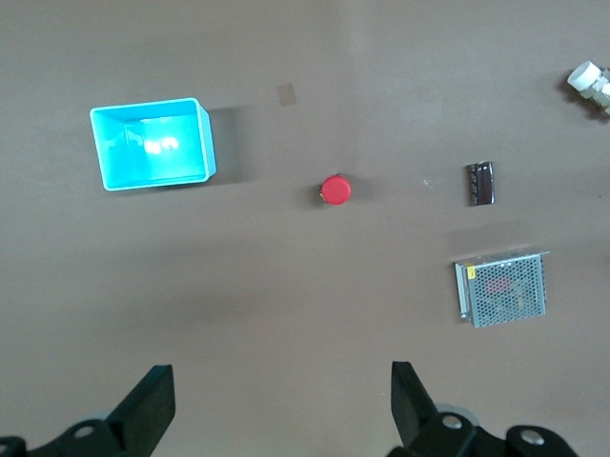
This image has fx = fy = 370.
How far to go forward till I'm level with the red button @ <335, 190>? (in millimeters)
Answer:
336mm
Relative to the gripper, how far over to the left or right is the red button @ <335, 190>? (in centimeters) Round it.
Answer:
5cm to the right
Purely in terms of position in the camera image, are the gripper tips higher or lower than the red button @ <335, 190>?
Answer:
lower
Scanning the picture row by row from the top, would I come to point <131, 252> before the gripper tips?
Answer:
yes
